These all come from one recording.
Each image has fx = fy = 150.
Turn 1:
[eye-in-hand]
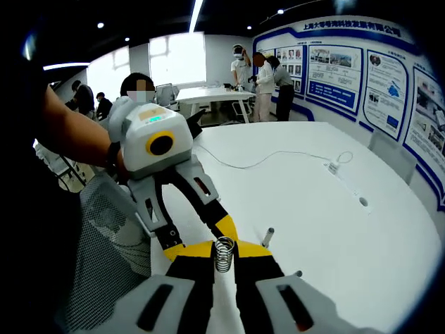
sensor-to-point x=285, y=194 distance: 0.36 m.
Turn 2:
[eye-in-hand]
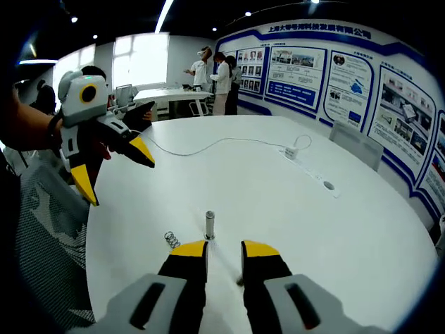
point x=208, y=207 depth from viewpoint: 0.27 m.
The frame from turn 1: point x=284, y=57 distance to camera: 2.52 m.
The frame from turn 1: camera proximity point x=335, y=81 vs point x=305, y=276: Point x=305, y=276.
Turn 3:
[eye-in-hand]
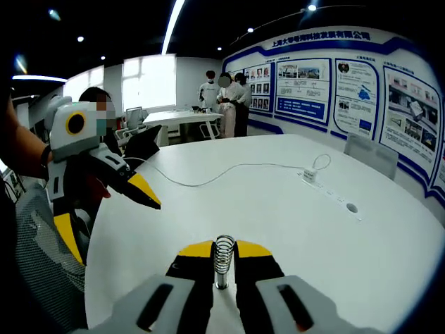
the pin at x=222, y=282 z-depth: 0.14 m.
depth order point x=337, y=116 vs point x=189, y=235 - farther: Point x=337, y=116.
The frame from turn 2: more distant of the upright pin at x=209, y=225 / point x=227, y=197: Point x=227, y=197.
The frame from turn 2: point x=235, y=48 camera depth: 3.00 m.
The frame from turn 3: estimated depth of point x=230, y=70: 3.82 m.
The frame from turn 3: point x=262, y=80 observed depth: 2.76 m.
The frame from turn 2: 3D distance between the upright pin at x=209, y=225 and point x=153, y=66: 4.78 m.
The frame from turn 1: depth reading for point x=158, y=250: 0.24 m.
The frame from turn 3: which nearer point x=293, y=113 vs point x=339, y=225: Point x=339, y=225.
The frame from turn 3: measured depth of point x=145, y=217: 0.26 m.
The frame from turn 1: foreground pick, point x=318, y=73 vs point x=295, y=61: Point x=318, y=73.
